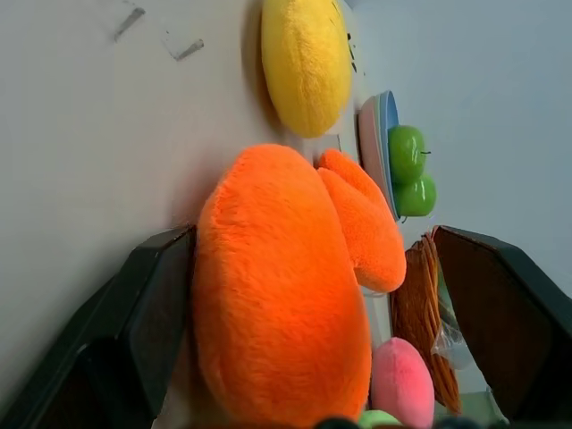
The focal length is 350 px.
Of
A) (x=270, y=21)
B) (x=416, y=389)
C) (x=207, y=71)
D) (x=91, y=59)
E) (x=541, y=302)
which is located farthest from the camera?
(x=416, y=389)

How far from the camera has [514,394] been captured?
69mm

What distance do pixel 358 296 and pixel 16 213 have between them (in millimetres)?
87

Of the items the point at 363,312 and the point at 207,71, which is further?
the point at 207,71

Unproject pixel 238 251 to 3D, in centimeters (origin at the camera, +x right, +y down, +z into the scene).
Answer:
(-1.2, 0.9, 8.7)

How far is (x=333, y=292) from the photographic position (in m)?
0.096

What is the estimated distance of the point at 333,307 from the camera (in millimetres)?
94

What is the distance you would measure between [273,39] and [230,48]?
1.05 inches

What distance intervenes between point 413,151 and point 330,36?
0.293m

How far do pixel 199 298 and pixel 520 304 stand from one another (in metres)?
0.069

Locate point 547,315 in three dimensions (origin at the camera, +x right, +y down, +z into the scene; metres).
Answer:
(0.046, 0.017, 0.061)

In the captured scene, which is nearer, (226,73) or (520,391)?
(520,391)

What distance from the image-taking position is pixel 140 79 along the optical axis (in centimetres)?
10.1

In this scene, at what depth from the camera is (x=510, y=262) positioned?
72 mm

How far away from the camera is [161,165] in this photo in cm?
10.0

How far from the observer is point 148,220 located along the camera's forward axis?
0.091 m

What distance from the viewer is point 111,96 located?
0.296 feet

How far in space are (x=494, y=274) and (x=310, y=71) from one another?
129 millimetres

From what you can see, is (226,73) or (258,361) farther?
(226,73)

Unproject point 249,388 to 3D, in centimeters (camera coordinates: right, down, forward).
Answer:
(-0.8, 3.8, 7.7)

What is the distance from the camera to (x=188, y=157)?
0.372 feet

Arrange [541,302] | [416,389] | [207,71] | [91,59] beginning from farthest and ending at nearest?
1. [416,389]
2. [207,71]
3. [91,59]
4. [541,302]

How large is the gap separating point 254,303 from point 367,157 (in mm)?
397
